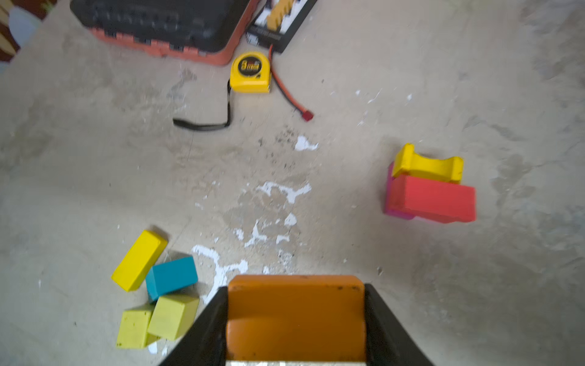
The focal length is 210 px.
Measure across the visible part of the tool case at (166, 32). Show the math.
Physical size ≈ 25.3 cm
Endpoints: (92, 32), (243, 32)
Apparent size = 243 - 92 = 151 px
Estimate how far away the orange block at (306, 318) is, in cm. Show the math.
Physical size ≈ 5.4 cm
Endpoints: (228, 318), (364, 319)
Apparent size = √((364 - 228)² + (319 - 318)²) = 136 px
Distance = focal length · physical size / apparent size = 210 · 5.4 / 136 = 8.3 cm
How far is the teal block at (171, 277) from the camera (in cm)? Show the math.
Physical size ≈ 2.9 cm
Endpoints: (165, 263), (176, 289)
Apparent size = √((176 - 165)² + (289 - 263)²) = 28 px
Distance = focal length · physical size / apparent size = 210 · 2.9 / 28 = 21.8 cm
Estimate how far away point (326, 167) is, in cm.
26.6
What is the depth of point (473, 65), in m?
0.301
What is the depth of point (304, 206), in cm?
25.3
